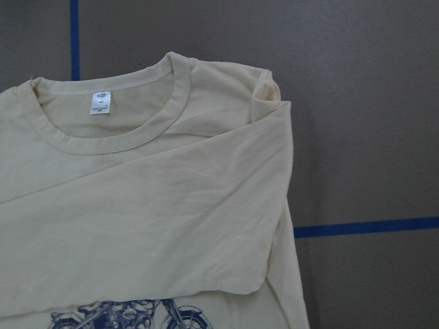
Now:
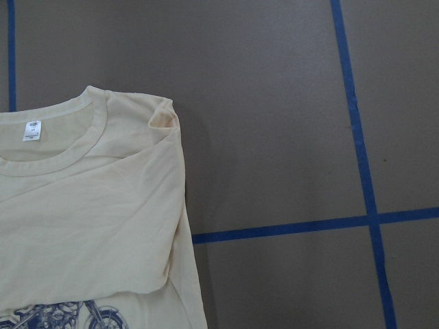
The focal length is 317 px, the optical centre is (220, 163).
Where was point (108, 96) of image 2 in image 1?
[193, 65]
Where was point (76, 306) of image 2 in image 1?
[151, 305]
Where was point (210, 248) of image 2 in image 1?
[314, 244]
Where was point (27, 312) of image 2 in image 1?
[93, 310]
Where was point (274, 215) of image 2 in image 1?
[392, 209]
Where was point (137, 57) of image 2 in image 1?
[225, 22]
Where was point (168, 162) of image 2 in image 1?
[272, 143]
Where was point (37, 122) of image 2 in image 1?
[106, 93]
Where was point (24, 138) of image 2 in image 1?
[91, 111]
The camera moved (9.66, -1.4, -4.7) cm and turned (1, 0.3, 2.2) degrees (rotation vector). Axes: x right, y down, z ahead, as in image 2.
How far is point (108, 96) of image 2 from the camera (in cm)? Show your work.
Match in image 1: (193, 65)
Lens distortion: small
Corrected for the turn = (193, 65) rotated by (-1, -0.3, -2.2) degrees = (188, 72)
Parallax in x = 188 - 108 = 80 px
Pixels from centre = 188 - 220 = -32 px
Depth = (focal length * move right - pixels from centre * move ahead) / parallax = (317 * 9.66 - (-32) * (-4.7)) / 80 = (3062.22 - 150.4) / 80 = 2911.82 / 80 = 36.4 cm
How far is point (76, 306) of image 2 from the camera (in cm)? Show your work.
Match in image 1: (151, 305)
Lens distortion: small
Corrected for the turn = (151, 305) rotated by (-1, -0.3, -2.2) degrees = (154, 314)
Parallax in x = 154 - 76 = 78 px
Pixels from centre = 154 - 220 = -66 px
Depth = (focal length * move right - pixels from centre * move ahead) / parallax = (317 * 9.66 - (-66) * (-4.7)) / 78 = (3062.22 - 310.2) / 78 = 2752.02 / 78 = 35.3 cm
